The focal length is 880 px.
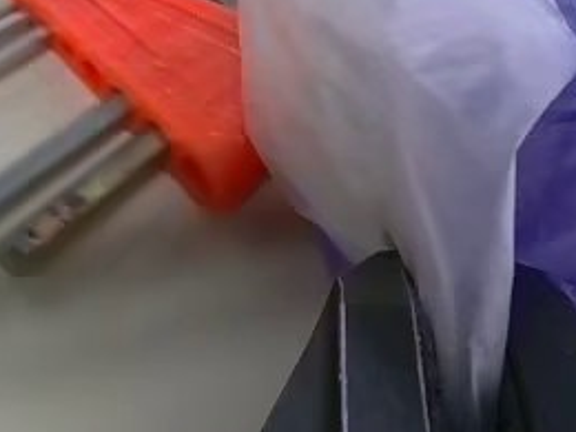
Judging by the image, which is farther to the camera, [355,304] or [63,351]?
[63,351]

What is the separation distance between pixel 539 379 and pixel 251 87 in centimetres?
6.8

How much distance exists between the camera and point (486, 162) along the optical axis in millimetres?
72

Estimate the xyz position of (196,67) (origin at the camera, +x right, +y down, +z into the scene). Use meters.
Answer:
(-0.014, -0.023, 0.135)

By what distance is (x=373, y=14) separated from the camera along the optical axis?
0.258ft

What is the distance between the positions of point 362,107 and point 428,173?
12 millimetres

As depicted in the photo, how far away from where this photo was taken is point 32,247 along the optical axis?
0.384 ft

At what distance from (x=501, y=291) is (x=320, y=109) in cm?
3.0

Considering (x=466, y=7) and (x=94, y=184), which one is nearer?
(x=466, y=7)

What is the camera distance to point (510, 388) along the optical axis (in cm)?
6.6

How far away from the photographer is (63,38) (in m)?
0.135

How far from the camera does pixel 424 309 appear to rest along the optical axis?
0.246ft

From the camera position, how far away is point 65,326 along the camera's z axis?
0.367 feet

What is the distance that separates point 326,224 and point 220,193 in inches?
1.00

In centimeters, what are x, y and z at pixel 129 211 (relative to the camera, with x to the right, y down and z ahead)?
(-2.2, -0.1, 12.4)

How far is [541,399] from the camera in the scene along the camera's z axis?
64mm

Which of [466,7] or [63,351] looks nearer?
[466,7]

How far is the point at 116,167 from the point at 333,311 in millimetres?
60

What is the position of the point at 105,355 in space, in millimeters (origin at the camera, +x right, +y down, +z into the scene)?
(-23, 18, 110)

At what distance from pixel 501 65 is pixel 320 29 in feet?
0.070

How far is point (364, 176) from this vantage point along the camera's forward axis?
0.085 meters
